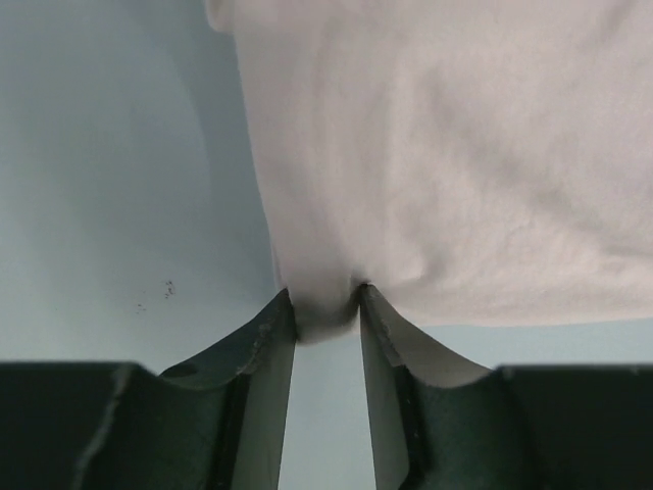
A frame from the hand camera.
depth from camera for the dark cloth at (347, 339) I can't find the dark cloth in this picture.
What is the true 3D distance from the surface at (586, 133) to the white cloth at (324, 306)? The distance is about 0.106 m.
